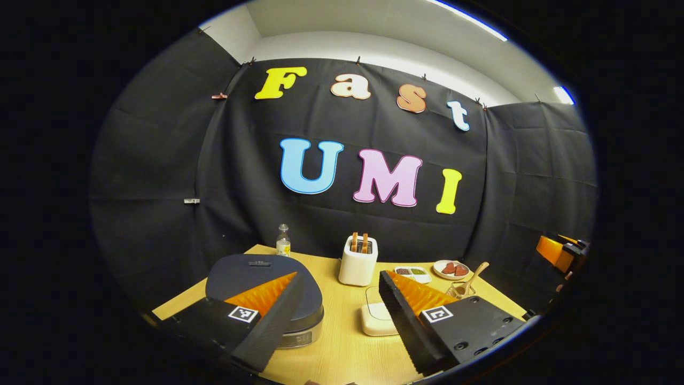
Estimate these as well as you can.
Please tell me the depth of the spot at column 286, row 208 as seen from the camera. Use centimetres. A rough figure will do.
around 81 centimetres
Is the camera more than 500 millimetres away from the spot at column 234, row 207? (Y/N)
Y
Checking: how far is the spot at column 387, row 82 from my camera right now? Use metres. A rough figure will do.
around 0.82 metres
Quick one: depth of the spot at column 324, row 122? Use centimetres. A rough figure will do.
around 82 centimetres
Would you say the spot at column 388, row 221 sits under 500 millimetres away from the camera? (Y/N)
N
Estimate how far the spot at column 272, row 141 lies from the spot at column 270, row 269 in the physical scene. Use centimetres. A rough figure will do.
around 74 centimetres
